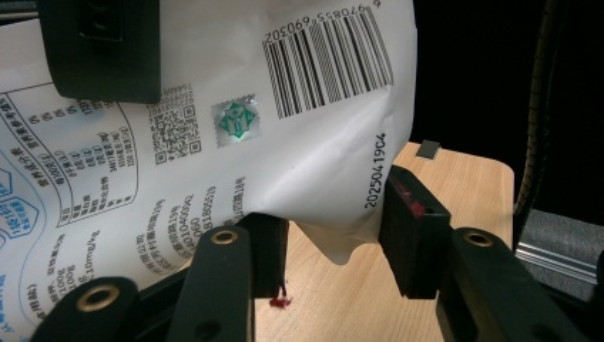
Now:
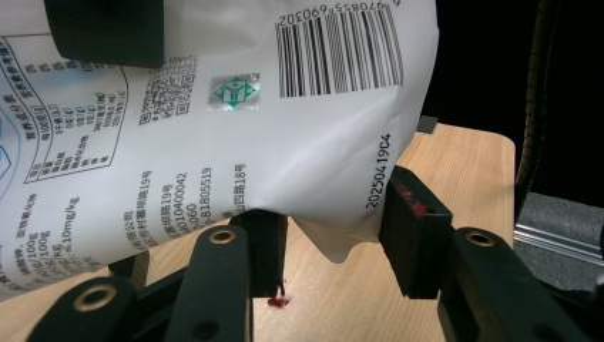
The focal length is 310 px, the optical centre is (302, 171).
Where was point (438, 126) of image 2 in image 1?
[439, 151]
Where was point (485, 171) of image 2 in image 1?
[484, 199]
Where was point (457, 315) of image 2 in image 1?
on the gripper
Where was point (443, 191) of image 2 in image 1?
hidden
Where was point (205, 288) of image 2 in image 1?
on the gripper
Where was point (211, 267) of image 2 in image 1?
on the gripper
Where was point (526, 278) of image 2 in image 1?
on the gripper
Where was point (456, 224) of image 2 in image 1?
hidden
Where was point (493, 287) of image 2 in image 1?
on the gripper
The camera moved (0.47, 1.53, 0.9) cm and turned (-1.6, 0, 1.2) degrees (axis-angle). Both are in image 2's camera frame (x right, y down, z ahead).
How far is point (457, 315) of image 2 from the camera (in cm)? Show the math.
In image 1: it moves with the camera, so can't triangulate
Depth ≈ 6.4 cm
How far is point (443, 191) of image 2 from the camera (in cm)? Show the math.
In image 1: hidden, so can't triangulate
Depth ≈ 27.1 cm
